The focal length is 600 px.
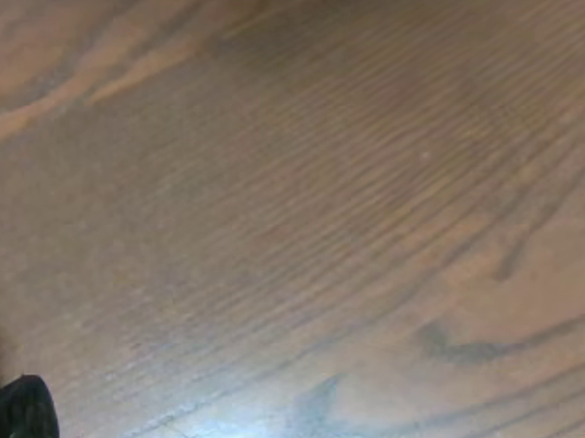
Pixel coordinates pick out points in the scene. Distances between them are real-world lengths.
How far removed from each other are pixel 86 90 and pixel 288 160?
0.108 m

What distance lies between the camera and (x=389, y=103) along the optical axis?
313mm

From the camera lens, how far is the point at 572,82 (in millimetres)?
314

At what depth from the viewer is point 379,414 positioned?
309mm

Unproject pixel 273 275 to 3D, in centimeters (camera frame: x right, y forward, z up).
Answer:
(-0.9, 31.0, -2.9)

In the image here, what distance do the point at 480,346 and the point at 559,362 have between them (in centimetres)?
4.5

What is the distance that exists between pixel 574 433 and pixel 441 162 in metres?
0.160

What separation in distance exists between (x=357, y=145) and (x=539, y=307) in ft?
0.423

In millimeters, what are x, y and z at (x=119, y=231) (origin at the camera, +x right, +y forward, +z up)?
(-85, 310, -6)

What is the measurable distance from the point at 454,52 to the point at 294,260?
0.457ft

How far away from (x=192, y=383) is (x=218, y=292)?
0.047m

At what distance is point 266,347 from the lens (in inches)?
12.19

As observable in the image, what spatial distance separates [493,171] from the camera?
31.2cm

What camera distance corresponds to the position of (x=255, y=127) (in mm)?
312

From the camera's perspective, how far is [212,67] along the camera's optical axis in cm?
31.3

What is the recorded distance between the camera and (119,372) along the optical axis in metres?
0.309

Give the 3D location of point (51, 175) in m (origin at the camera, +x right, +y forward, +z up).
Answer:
(-0.119, 0.311, 0.022)

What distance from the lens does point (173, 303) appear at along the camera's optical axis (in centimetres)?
31.0
